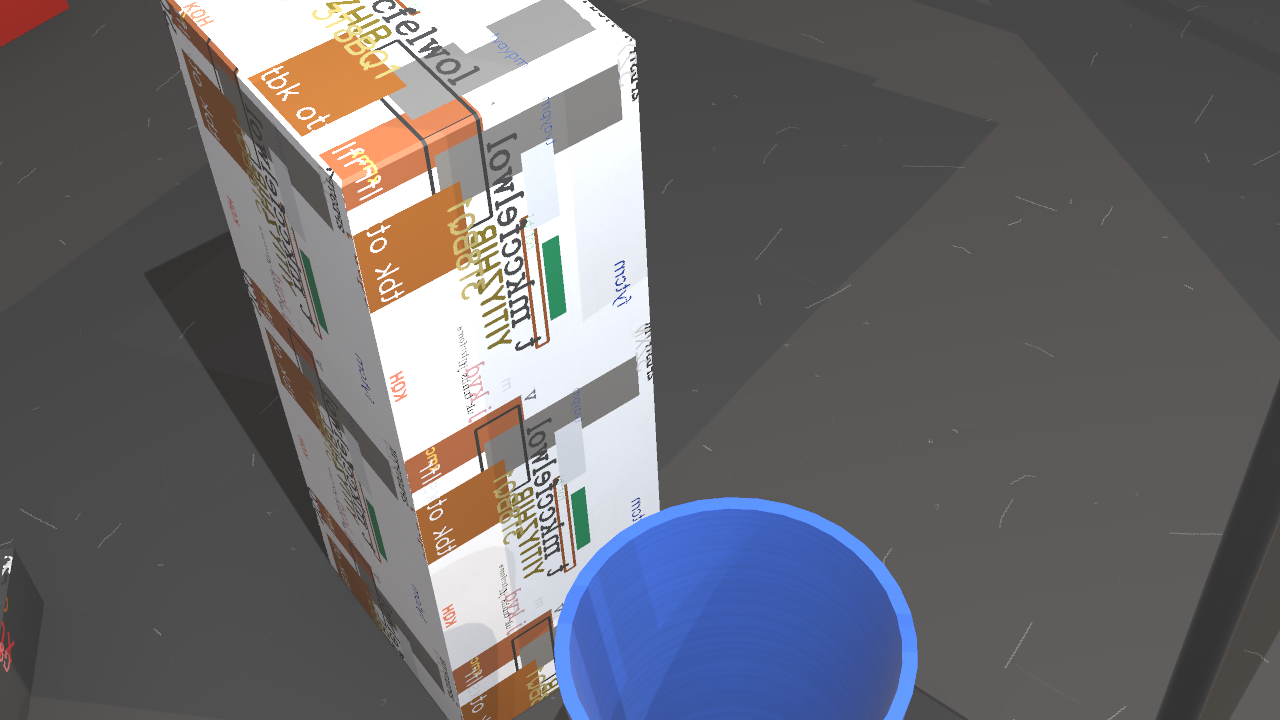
* **the spot at pixel (725, 347) distance to camera:** 0.550 m.
* **est. distance the spot at pixel (521, 37) to the spot at pixel (295, 134):** 0.047 m.
* **the spot at pixel (506, 361) / the spot at pixel (245, 200) distance:** 0.065 m.
* **distance from the spot at pixel (632, 529) to the spot at pixel (486, 283):** 0.062 m.
* **the spot at pixel (632, 529) range from camera:** 0.370 m.
* **lens-to-spot at pixel (295, 134) distance:** 0.318 m.
